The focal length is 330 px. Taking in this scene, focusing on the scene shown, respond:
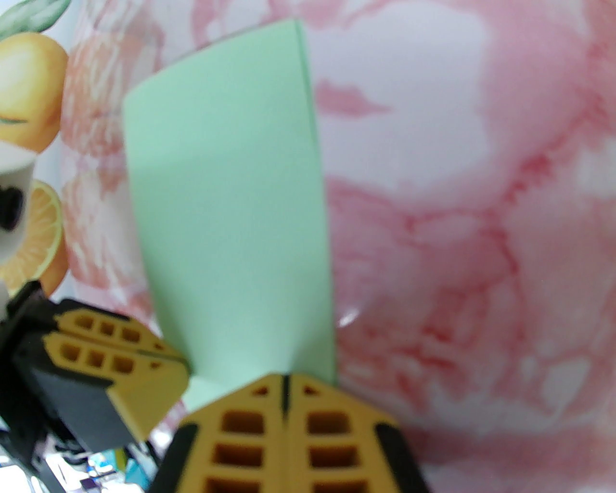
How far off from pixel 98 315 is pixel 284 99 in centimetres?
12.6

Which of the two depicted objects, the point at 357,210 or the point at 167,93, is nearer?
the point at 357,210

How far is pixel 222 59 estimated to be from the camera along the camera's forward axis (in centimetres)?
8.9

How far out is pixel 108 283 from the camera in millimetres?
250

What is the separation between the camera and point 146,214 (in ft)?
0.444

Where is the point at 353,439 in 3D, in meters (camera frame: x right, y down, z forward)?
(0.013, 0.043, 0.056)

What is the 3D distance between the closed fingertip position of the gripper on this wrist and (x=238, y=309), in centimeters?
3.4

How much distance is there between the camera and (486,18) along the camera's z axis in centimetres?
4.1

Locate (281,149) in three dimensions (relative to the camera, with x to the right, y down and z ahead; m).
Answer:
(-0.003, -0.022, 0.080)

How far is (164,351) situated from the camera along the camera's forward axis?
126mm

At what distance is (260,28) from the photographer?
0.080 metres

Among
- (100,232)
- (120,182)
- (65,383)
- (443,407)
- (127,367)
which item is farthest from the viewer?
(100,232)

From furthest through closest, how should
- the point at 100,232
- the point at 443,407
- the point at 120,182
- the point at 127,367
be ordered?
the point at 100,232, the point at 120,182, the point at 127,367, the point at 443,407

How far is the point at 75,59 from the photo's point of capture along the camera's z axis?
1.076 ft

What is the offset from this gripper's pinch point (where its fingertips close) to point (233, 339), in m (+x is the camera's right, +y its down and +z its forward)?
(-0.023, -0.012, 0.017)

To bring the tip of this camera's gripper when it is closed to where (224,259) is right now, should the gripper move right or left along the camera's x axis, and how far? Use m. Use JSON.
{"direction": "left", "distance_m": 0.023}

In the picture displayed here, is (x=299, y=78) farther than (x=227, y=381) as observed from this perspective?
No

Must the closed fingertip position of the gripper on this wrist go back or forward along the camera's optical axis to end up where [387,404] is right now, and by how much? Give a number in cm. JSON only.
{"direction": "back", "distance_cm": 1.8}

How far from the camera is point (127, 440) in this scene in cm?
9.9

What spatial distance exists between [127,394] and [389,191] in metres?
0.108

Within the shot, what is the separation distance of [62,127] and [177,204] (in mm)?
480

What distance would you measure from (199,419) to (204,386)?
7.3 centimetres

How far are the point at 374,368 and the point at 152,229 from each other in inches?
4.24

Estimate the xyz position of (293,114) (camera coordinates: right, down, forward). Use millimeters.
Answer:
(1, -30, 76)

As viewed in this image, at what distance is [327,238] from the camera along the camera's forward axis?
7.7 cm

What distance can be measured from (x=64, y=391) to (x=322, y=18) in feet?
0.480

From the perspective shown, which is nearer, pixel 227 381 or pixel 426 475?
pixel 426 475
